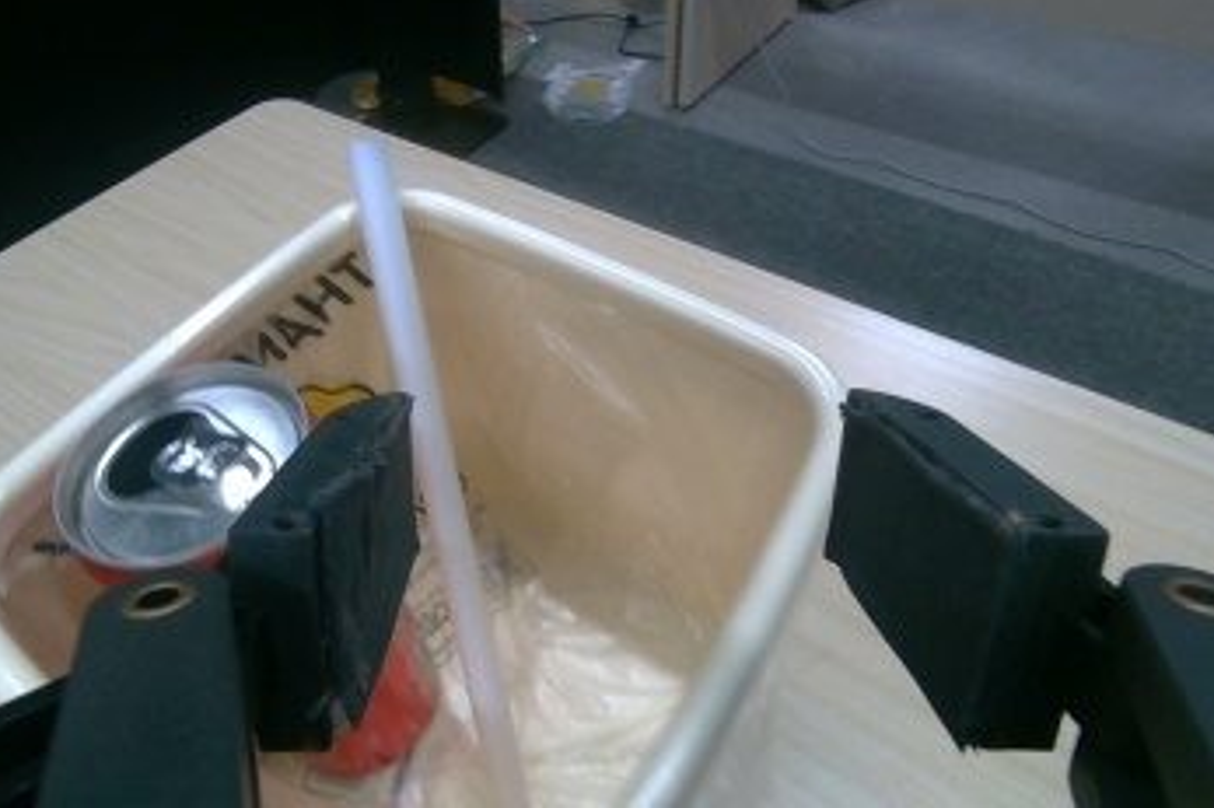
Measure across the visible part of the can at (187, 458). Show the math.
True size ≈ 5.3 cm
Opposite edges: (85, 561), (271, 375)
Apparent size = sqrt((271 - 85)^2 + (561 - 375)^2) = 263 px
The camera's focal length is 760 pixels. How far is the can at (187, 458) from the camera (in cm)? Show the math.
Distance = focal length * true size / apparent size = 760 * 5.3 / 263 = 15.3 cm
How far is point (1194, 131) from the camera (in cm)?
155.0
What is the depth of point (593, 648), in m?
0.280
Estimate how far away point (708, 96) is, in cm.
174.5
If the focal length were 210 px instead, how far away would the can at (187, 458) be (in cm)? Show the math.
Distance = focal length * true size / apparent size = 210 * 5.3 / 263 = 4.2 cm
